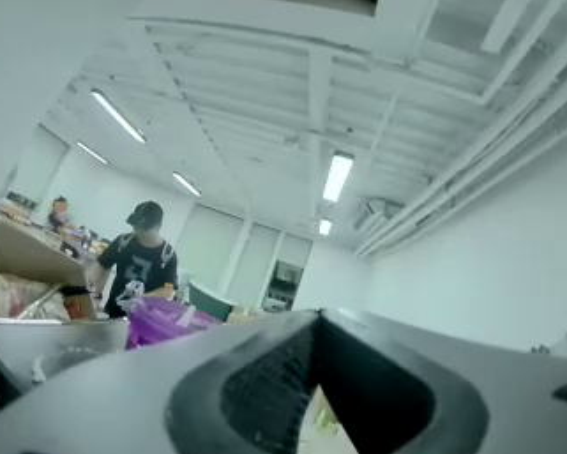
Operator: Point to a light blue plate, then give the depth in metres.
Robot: I can't tell, because I don't see any light blue plate.
Operator: Depth to point (99,90), please. Roughly is fine.
Robot: About 2.7 m from the camera.
Operator: Can you tell how far the tub seen at (159,320) is from the camera? Roughly is fine.
Robot: The camera is 0.4 m from the tub seen at (159,320).
